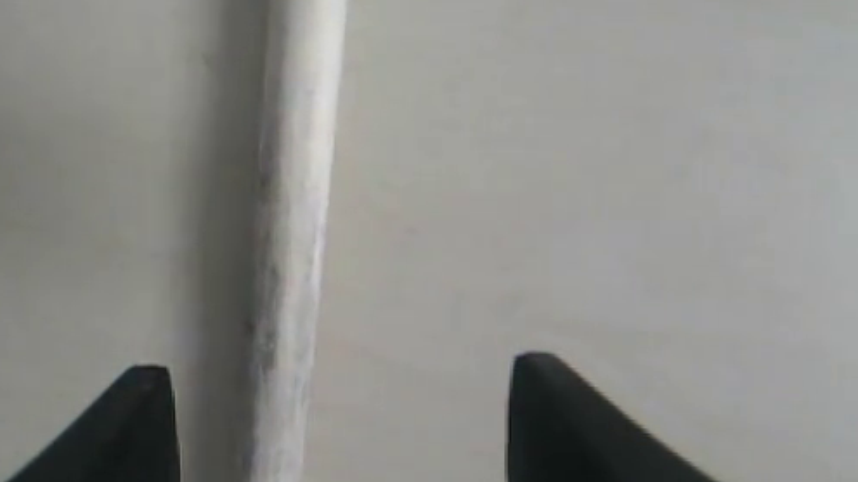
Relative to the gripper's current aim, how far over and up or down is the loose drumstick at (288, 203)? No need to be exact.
left by 1 cm, up by 1 cm
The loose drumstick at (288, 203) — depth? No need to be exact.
roughly 17 cm
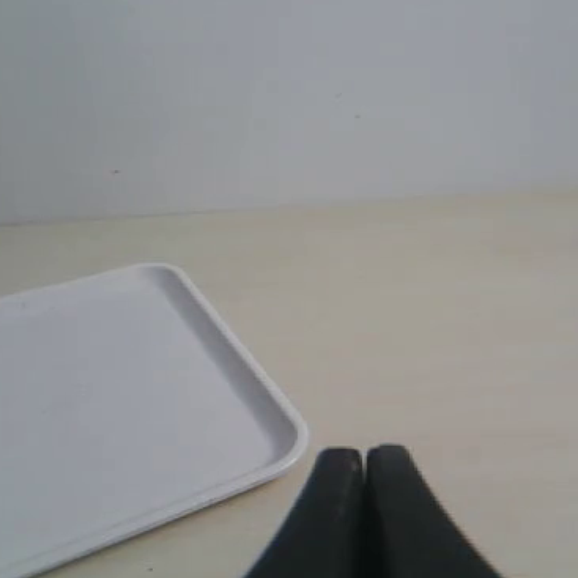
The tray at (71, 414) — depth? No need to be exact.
roughly 45 cm
